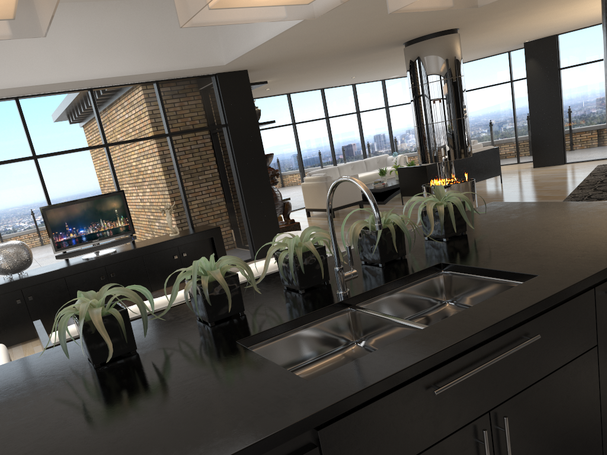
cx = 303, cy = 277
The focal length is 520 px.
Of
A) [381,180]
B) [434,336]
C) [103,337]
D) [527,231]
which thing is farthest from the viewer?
[381,180]

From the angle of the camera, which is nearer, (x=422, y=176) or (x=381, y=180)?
(x=422, y=176)

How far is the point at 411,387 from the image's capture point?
48.7 inches

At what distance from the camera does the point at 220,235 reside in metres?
6.92

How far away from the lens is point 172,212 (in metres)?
7.35

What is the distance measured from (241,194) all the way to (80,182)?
2221 mm

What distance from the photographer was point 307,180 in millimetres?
11062

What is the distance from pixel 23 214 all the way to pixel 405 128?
10.7m

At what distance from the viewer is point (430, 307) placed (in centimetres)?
202

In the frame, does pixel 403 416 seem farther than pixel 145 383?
No

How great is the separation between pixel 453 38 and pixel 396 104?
673 cm

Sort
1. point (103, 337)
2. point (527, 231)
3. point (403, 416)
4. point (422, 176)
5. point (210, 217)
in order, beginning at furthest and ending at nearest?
1. point (422, 176)
2. point (210, 217)
3. point (527, 231)
4. point (103, 337)
5. point (403, 416)

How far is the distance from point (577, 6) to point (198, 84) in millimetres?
5711

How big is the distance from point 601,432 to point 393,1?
177cm

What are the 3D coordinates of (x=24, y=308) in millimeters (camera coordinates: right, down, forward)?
(-3146, 354, 5903)

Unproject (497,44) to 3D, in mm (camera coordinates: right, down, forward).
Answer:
(3965, -4772, 10689)

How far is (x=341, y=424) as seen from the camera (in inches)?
44.9

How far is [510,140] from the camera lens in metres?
13.4

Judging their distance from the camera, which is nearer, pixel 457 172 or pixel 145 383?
pixel 145 383

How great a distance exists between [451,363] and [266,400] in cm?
47

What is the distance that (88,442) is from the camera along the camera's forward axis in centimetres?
116

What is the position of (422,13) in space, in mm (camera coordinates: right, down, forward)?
(1362, -3023, 5996)

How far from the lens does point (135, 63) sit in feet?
20.5
